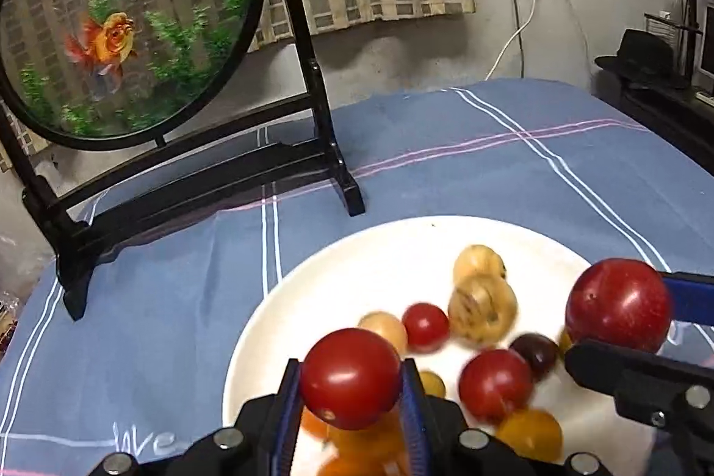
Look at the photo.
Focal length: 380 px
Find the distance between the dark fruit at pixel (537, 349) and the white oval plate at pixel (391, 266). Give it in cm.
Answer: ~12.5 centimetres.
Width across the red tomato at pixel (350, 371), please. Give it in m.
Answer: ~0.031 metres.
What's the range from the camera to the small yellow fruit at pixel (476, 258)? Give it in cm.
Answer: ~23.6 centimetres.
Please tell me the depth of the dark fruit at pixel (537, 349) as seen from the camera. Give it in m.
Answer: ~0.192 metres.
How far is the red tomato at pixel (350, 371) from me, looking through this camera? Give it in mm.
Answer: ~102 millimetres.
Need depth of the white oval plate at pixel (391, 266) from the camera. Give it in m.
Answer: ~0.279 metres.
